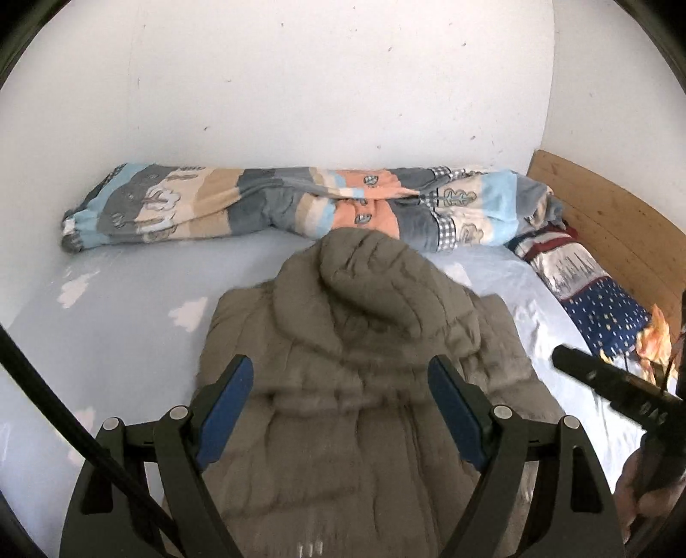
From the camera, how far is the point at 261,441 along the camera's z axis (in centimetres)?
22.9

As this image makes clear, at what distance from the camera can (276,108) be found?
2.689 feet

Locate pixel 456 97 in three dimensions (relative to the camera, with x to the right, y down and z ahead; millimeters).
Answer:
(483, -794, 817)

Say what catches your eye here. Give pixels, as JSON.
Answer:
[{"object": "pale blue cloud-print bed sheet", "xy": [107, 309]}]

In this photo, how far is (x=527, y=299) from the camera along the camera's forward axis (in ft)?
1.781

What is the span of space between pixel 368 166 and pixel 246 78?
624 mm

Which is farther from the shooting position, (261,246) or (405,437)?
(261,246)

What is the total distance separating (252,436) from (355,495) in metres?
0.119

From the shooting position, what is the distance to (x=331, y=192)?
2.127 ft

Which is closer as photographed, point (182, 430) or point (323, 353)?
point (182, 430)

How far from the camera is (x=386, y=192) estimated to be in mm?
703

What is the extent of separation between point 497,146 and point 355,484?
1340 millimetres

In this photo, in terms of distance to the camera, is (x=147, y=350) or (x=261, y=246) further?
(x=261, y=246)

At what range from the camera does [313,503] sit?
181 millimetres

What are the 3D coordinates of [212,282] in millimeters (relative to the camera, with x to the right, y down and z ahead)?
(-256, -10, 479)

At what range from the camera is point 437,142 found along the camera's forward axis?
0.947 m

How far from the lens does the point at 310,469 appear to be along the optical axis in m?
0.210

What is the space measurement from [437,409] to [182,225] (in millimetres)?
664
